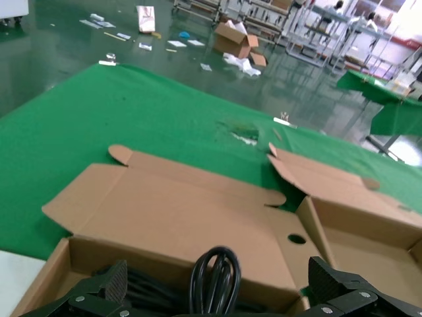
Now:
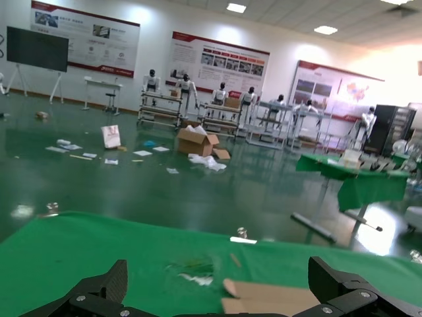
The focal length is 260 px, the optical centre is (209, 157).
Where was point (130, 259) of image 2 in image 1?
[185, 111]
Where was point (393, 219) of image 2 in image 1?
[418, 157]
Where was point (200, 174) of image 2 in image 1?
[232, 77]
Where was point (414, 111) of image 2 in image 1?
out of view
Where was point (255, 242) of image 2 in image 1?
[296, 126]
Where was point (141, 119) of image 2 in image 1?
[177, 6]
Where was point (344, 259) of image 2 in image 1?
[375, 158]
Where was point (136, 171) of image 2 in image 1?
[170, 61]
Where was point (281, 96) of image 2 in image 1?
[340, 2]
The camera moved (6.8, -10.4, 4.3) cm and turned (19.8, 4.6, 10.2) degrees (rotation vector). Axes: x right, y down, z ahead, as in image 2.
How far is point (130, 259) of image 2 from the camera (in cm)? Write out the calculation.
In image 1: (185, 111)
Lens distortion: small
Corrected for the turn = (185, 111) rotated by (-19.8, -4.6, -10.2) degrees = (164, 208)
Parallax in y = 208 − 259 = -51 px
Pixels from centre = 208 − 157 = 51 px
Depth = (focal length × move down − pixels from centre × move ahead) / parallax = (260 × (-10.4) − 51 × 4.3) / (-51) = (-2704 − 219.3) / (-51) = -2923.3 / (-51) = 57.3 cm
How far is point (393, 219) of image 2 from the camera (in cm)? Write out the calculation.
In image 1: (418, 157)
Lens distortion: small
Corrected for the turn = (418, 157) rotated by (-19.8, -4.6, -10.2) degrees = (397, 212)
Parallax in y = 212 − 219 = -7 px, too small to triangulate
Estimated depth ≈ 328.1 cm
